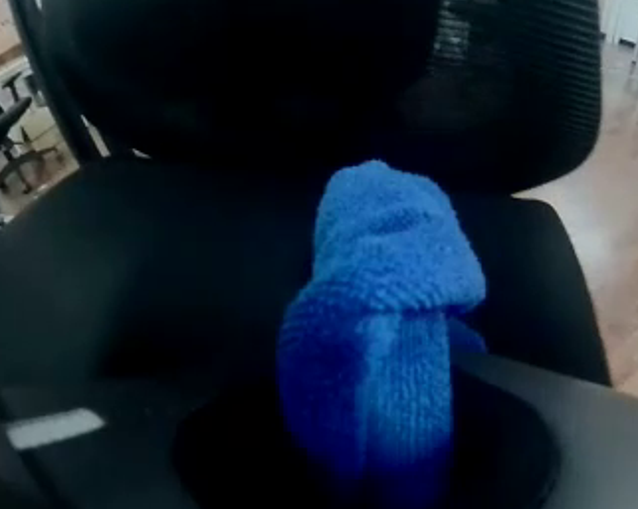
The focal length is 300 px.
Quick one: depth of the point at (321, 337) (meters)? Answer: 0.072 m
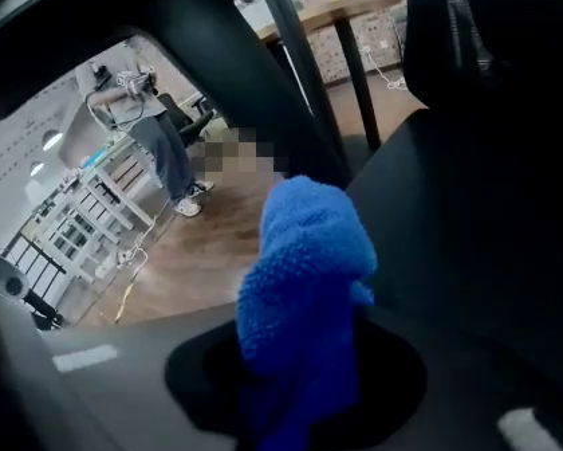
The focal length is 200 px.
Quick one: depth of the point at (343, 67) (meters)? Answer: 2.001 m
